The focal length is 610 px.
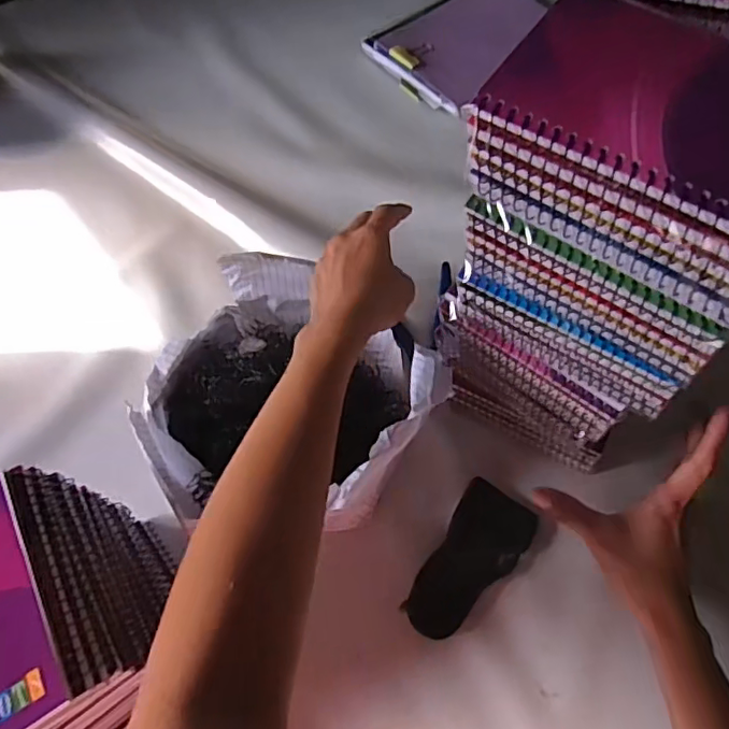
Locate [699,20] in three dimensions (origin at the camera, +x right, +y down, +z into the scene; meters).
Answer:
(0.156, -0.160, 0.263)

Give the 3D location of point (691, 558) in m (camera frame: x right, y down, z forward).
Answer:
(0.249, 0.146, 0.451)

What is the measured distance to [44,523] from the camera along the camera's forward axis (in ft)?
1.151

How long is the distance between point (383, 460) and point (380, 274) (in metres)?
0.130

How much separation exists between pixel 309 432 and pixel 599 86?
0.213m

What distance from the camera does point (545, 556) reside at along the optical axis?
46.6 cm

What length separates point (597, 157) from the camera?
0.214 m

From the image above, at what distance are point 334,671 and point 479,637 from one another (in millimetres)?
108

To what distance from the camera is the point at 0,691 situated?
0.303m

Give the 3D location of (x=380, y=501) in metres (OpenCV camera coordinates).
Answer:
(0.014, 0.111, 0.503)

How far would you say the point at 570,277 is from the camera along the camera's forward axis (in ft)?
0.923

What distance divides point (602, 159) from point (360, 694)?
40.1 cm

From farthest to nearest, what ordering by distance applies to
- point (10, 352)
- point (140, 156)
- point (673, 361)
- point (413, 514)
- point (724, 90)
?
point (140, 156)
point (10, 352)
point (413, 514)
point (673, 361)
point (724, 90)

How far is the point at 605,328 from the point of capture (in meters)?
0.298

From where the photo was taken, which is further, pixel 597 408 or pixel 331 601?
pixel 331 601

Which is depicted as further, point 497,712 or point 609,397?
point 497,712

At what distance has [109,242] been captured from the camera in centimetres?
65.2

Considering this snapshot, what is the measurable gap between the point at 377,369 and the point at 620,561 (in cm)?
25.0

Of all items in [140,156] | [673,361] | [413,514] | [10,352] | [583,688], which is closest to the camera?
[673,361]

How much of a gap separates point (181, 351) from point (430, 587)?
263 millimetres

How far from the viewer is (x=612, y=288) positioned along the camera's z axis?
0.267 m

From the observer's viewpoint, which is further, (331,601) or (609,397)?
(331,601)

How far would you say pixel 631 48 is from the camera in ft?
0.747
